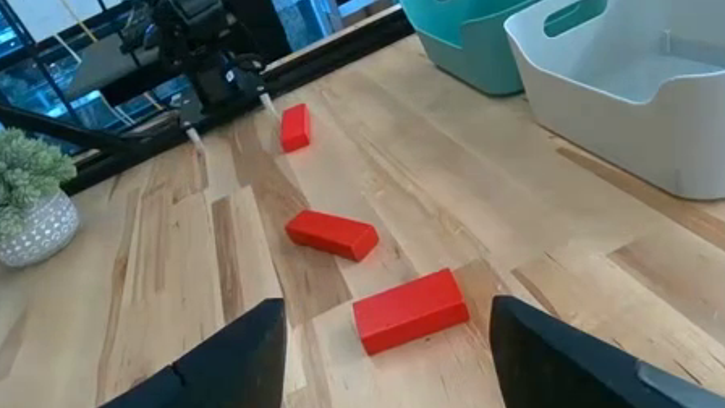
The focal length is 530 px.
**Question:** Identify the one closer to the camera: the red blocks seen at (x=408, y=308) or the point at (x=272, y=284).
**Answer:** The red blocks seen at (x=408, y=308), it seems.

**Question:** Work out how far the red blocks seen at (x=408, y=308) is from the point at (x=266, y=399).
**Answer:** Somewhere around 21.3 cm.

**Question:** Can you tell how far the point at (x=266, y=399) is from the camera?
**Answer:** Looks like 8.4 cm.

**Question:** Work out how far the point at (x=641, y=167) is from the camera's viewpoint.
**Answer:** 32.9 cm, roughly.

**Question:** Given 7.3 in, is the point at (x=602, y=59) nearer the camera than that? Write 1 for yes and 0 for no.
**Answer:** 0

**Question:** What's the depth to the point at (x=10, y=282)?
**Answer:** The camera is 54.3 cm from the point at (x=10, y=282).

